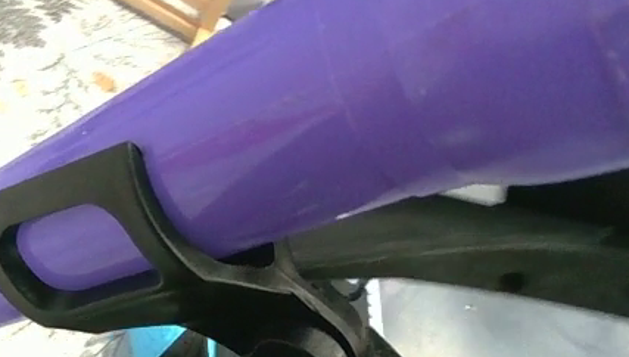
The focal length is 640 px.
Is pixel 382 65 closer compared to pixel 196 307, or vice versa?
pixel 382 65

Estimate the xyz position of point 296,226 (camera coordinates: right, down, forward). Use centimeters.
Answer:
(-0.3, 0.8, 10.3)

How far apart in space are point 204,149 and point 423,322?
42.8 cm

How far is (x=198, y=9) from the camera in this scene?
0.579 metres

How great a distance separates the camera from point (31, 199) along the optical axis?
0.344 feet

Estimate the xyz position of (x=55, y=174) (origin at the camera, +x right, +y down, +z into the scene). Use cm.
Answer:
(-4.3, -0.1, 10.3)

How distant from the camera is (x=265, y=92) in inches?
3.57

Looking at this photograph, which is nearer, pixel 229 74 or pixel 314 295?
pixel 229 74

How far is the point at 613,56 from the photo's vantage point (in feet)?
0.230

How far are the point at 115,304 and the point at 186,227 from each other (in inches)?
0.80

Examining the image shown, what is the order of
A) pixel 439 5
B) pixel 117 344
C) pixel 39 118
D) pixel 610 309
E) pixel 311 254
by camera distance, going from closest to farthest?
pixel 439 5, pixel 311 254, pixel 610 309, pixel 117 344, pixel 39 118

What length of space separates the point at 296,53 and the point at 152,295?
4.8 centimetres

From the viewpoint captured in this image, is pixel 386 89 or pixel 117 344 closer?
pixel 386 89

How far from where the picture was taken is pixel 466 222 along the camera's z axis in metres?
0.163

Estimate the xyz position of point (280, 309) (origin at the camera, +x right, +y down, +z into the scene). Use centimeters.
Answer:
(-0.6, 2.4, 11.5)

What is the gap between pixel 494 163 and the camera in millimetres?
84

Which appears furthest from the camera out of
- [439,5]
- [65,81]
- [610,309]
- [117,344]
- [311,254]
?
[65,81]

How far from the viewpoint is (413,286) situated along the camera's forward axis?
519mm

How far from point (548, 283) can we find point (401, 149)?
0.097m

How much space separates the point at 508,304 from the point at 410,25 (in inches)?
21.88

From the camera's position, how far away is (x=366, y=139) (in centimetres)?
8.7

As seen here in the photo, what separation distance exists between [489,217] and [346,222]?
3.9 centimetres

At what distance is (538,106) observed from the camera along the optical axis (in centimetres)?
7.6
